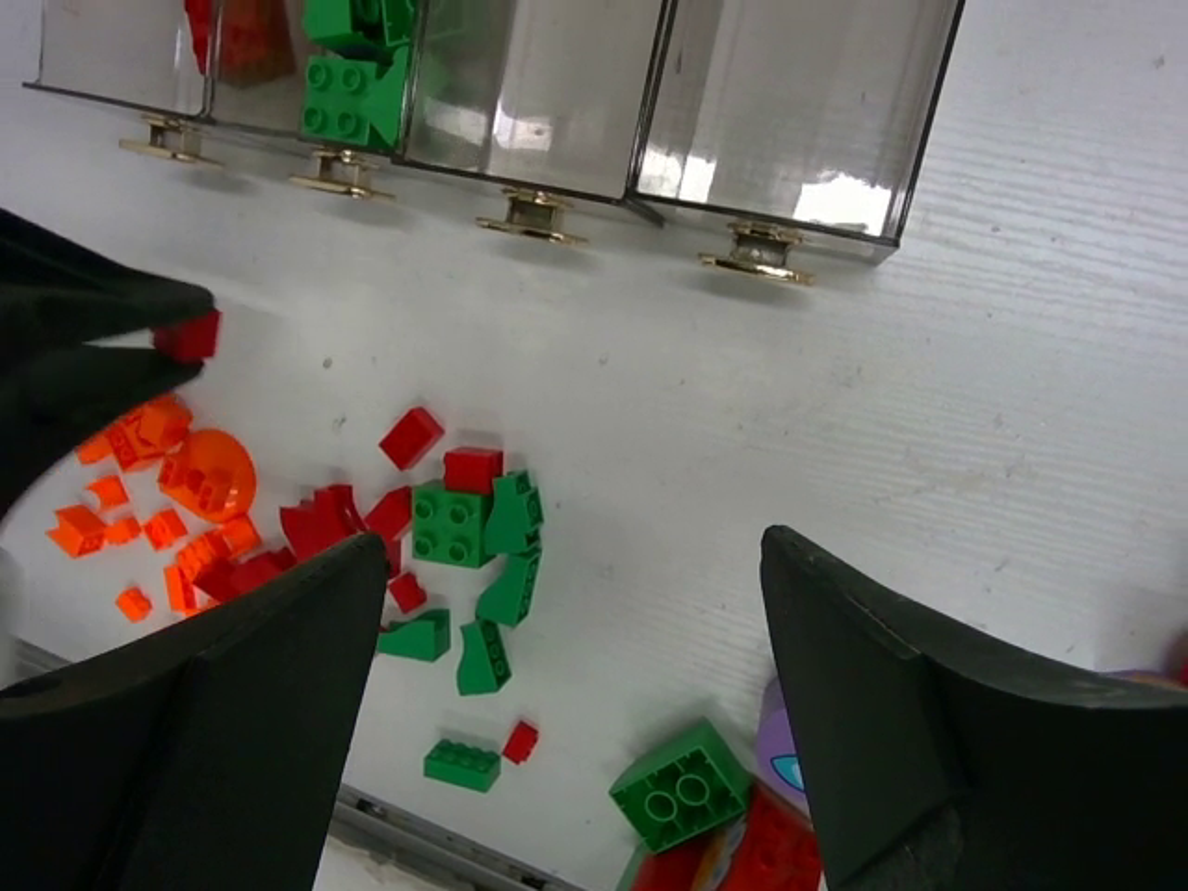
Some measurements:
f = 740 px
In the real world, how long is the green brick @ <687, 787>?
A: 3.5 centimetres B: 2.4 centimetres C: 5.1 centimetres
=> C
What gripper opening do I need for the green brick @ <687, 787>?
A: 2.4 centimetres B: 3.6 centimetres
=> B
